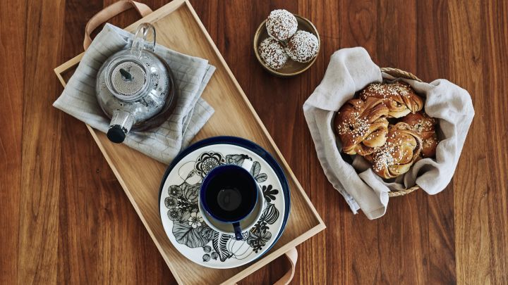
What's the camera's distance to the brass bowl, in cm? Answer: 112.9cm
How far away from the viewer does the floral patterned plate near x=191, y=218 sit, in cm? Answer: 104.8cm
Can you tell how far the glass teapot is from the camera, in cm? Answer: 95.1cm
